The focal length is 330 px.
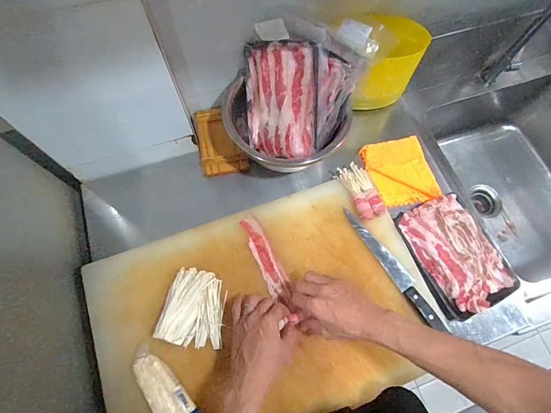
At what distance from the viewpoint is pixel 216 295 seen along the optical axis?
1.924ft

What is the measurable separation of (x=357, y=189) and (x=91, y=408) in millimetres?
585

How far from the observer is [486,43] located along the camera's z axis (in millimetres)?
807

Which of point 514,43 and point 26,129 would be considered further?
point 514,43

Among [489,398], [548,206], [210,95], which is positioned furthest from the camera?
[548,206]

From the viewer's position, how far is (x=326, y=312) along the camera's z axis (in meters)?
0.48

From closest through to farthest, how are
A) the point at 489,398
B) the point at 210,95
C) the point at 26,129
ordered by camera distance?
the point at 489,398 < the point at 26,129 < the point at 210,95

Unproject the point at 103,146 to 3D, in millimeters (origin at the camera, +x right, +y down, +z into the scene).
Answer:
(-328, -114, 631)

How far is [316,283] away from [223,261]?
0.18m

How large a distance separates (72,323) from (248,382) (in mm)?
330

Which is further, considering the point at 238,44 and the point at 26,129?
the point at 238,44

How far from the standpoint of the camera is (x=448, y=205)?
0.65 meters

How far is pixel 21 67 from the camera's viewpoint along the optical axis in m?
0.46

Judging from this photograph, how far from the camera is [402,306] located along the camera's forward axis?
580 millimetres

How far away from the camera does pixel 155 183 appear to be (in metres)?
0.72

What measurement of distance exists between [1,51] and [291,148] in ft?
1.49

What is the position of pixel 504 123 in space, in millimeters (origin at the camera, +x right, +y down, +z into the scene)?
(811, -294, 1129)

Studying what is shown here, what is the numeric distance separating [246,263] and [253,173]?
0.21 metres

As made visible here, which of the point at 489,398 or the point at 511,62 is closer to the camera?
the point at 489,398

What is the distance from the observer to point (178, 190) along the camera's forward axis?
0.73 meters

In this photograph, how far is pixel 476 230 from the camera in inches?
25.12

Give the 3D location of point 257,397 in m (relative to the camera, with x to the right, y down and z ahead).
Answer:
(-0.024, 0.257, 0.438)

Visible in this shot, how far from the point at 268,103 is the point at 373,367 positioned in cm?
52.3
